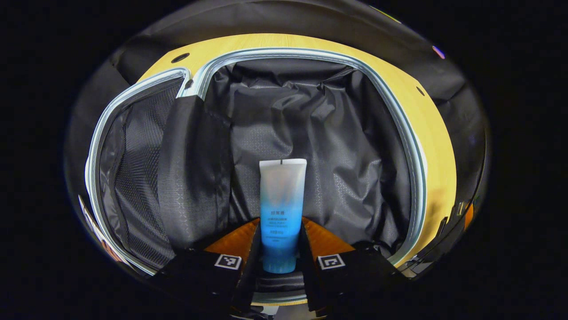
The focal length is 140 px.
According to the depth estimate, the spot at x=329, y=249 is 8.0 cm from the camera.
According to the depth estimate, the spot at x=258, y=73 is 14.9 cm from the camera.
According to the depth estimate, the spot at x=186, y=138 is 8.7 cm from the camera.
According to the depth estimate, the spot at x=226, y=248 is 7.9 cm from the camera.
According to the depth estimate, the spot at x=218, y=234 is 10.5 cm from the camera.
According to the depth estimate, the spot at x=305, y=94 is 17.6 cm from the camera.
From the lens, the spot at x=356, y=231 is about 14.6 cm away.
